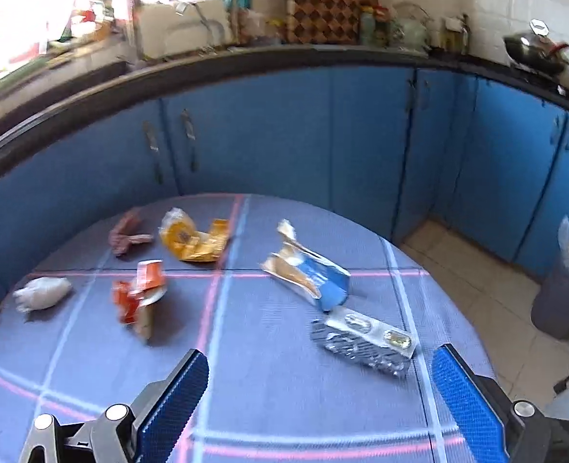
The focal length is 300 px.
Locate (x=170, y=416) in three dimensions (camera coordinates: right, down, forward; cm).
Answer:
(-3.8, 5.6, 7.6)

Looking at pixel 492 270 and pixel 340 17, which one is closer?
pixel 340 17

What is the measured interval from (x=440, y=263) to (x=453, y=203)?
304mm

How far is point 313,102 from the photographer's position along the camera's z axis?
1.969 ft

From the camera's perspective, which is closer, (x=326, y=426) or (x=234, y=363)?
(x=326, y=426)

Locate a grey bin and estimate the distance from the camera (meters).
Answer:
[565, 296], 0.645 meters

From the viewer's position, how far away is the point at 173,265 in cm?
30.0

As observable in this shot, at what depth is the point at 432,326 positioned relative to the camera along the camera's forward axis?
0.215 meters

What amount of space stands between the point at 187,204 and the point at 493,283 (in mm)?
1178

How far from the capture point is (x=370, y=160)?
2.709 ft

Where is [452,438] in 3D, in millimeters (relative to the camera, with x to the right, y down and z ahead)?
(109, 136, 138)

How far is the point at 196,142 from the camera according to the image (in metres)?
0.484

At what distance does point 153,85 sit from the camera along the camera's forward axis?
39.4cm

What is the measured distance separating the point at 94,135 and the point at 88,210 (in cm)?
11.8

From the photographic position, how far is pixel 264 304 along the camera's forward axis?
0.251 m

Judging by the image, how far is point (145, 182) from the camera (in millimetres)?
454

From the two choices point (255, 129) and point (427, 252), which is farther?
point (427, 252)

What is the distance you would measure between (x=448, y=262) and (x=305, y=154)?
0.841 m
